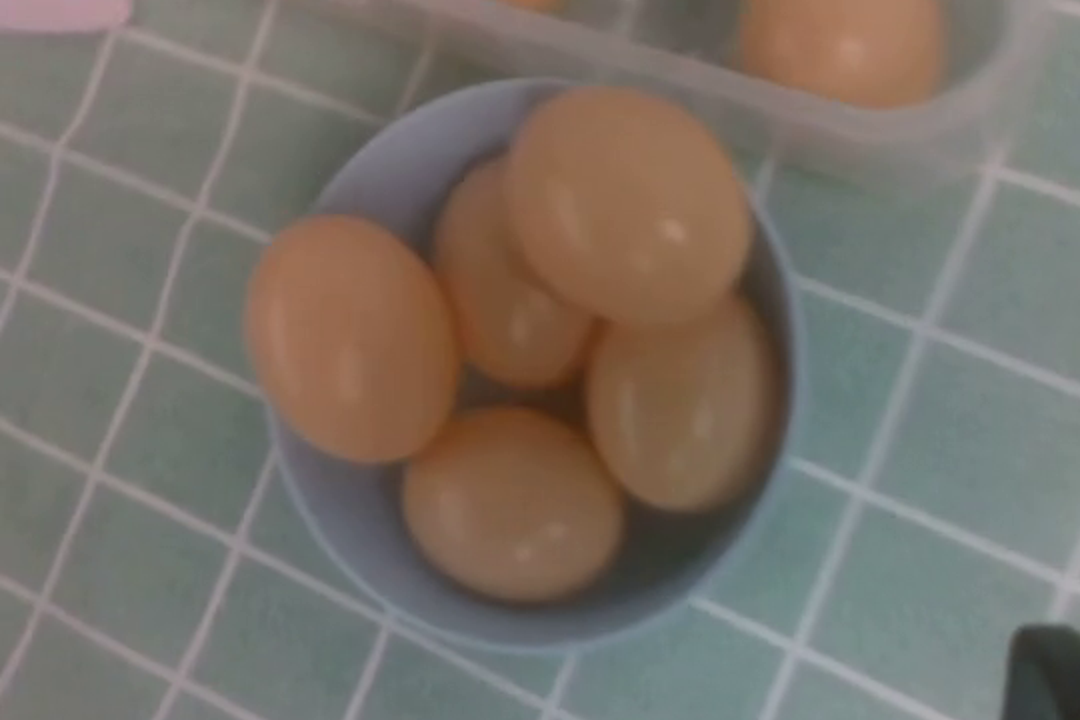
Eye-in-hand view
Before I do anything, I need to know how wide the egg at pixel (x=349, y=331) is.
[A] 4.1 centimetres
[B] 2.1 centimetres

[A]

